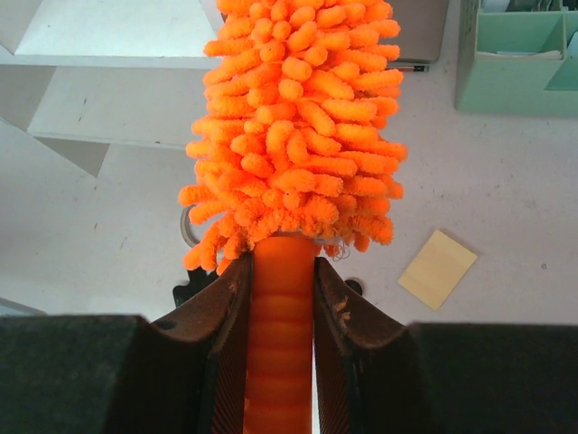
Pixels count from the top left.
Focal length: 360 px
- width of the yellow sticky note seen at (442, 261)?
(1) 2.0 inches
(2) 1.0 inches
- 1
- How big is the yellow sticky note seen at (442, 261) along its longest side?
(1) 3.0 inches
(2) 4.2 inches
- 1
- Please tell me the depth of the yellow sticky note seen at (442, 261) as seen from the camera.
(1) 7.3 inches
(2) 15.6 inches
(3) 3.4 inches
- 2
